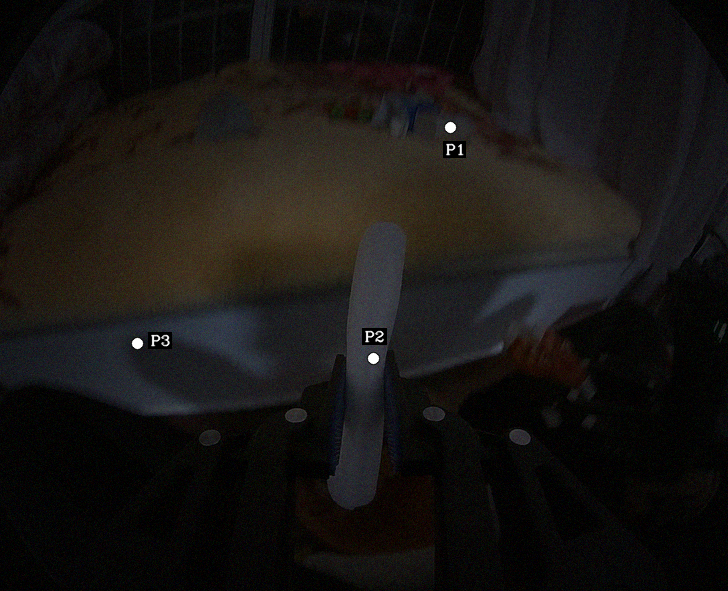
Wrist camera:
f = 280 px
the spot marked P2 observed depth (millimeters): 98
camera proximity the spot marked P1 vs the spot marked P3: spot marked P3
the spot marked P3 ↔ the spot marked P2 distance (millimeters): 286
